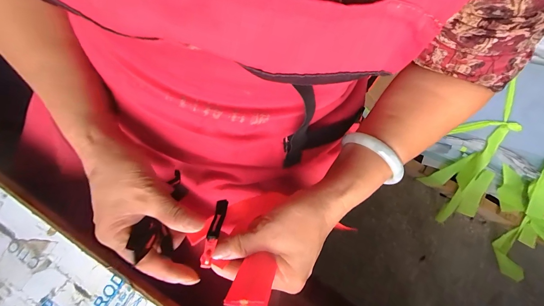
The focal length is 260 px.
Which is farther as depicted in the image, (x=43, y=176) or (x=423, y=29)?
(x=43, y=176)

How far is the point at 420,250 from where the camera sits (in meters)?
1.002

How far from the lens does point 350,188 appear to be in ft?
0.776

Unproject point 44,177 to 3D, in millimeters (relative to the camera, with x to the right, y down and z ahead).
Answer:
(-342, 36, 398)

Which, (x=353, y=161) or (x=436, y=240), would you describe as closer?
(x=353, y=161)

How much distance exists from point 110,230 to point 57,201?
7.23 inches

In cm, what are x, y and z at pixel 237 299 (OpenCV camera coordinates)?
(-2.6, 10.9, 19.7)

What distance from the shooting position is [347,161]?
26.2 cm

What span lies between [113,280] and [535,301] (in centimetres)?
136.2

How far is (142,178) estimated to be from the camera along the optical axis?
233mm

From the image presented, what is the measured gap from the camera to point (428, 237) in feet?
3.347

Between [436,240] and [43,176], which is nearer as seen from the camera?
[43,176]

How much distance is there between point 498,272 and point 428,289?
278mm

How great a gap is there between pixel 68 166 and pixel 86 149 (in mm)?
173

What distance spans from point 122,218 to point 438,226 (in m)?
1.134

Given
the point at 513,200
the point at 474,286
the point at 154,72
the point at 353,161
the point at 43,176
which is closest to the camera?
the point at 154,72

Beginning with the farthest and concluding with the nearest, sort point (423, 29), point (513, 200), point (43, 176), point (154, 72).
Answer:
point (513, 200)
point (43, 176)
point (154, 72)
point (423, 29)

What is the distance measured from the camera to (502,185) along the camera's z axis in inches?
36.15

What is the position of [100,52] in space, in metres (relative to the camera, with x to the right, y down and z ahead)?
(-0.158, -0.092, 0.244)

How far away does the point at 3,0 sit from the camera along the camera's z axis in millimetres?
237

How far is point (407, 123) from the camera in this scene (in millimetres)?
257

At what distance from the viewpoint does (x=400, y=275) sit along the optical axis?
975 millimetres

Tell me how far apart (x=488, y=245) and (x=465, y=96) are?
107.4cm
